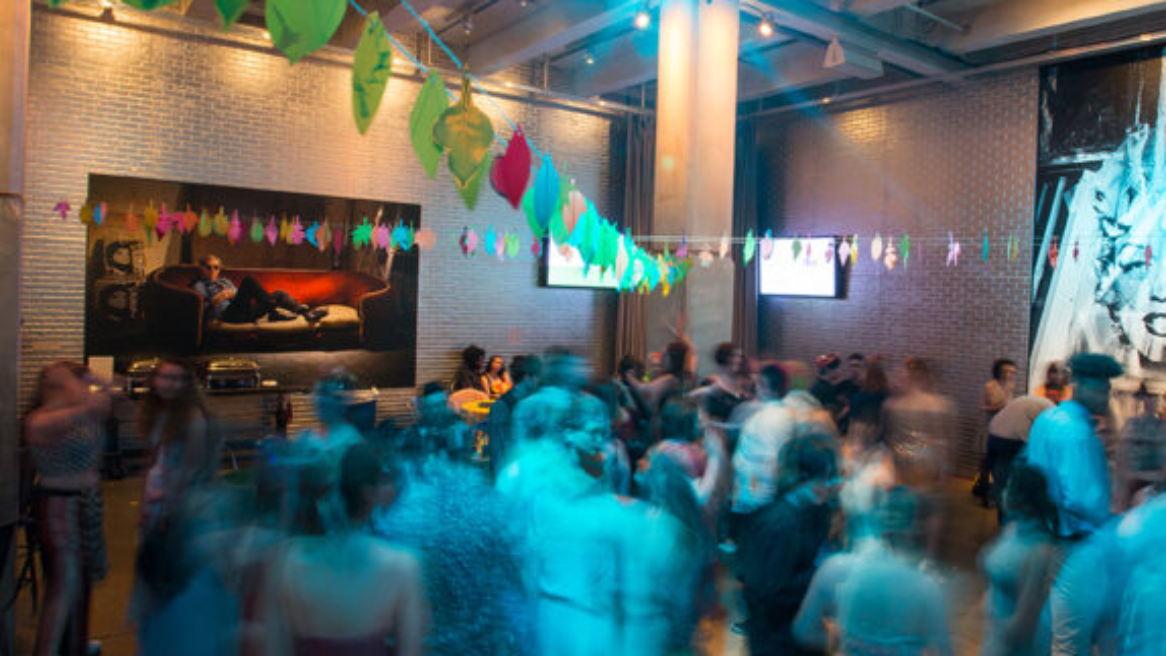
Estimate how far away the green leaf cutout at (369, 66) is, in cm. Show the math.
Edge pixels: (378, 14), (361, 134)
Actual span ~ 33.5 cm
Apparent span = sqrt((378 - 361)**2 + (134 - 14)**2) = 121 px
Focal length ~ 840 px
Distance from the camera = focal length * actual span / apparent span = 840 * 33.5 / 121 = 232.6 cm
